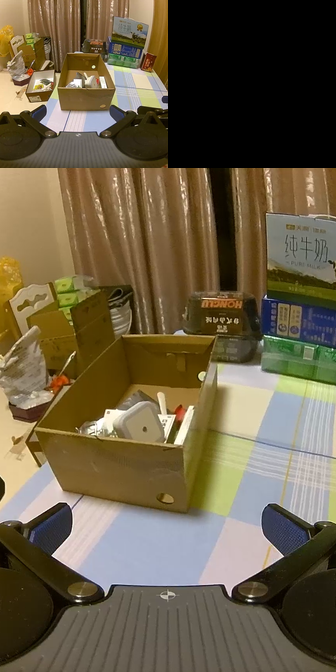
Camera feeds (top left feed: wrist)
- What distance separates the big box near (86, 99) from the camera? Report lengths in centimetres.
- about 37.0cm
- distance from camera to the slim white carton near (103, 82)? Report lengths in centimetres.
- about 46.2cm
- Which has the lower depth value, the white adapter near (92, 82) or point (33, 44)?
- the white adapter near (92, 82)
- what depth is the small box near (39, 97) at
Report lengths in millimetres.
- about 744mm
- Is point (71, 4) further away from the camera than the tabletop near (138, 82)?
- yep
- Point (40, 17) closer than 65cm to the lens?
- nope
